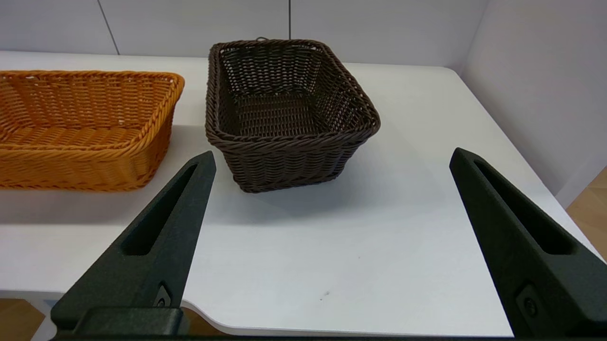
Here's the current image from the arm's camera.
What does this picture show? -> Two woven baskets, one orange-tan and one dark brown, sit on a white table in front of a pair of dark gripper fingers.
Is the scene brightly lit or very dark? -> Brightly lit
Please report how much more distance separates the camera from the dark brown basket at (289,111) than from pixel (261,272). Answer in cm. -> 23.7
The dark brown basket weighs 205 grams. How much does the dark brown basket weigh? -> The dark brown basket weighs 205 grams.
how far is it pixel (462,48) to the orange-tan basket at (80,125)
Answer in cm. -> 76.9
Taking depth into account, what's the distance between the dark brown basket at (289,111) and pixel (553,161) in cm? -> 40.9
